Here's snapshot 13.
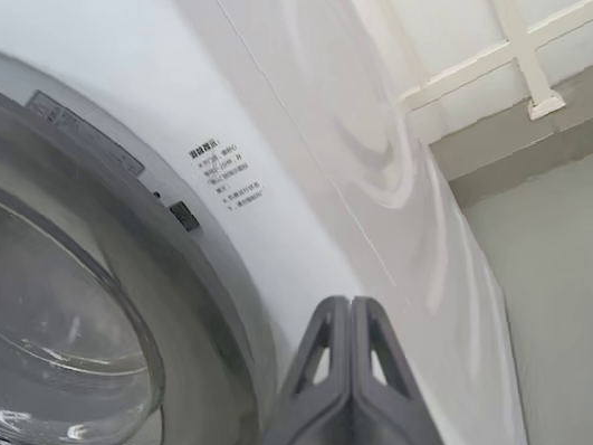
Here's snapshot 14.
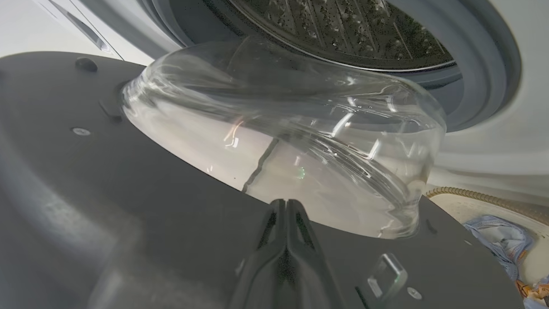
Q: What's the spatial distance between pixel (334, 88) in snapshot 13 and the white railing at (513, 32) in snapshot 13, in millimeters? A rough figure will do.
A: It comes to 754 mm.
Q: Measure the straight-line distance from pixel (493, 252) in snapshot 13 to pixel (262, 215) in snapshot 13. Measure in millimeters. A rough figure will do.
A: Best guess: 710 mm.
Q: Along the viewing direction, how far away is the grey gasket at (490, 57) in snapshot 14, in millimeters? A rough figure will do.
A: The camera is 147 mm from the grey gasket at (490, 57) in snapshot 14.
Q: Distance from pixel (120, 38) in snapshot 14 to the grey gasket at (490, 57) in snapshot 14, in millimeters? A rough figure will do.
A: Close to 421 mm.
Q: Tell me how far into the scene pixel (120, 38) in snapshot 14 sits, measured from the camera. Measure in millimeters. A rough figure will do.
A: The depth is 383 mm.
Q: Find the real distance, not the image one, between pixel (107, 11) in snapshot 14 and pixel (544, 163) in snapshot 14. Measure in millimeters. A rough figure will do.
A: I get 486 mm.
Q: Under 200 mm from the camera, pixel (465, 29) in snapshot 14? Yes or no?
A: Yes
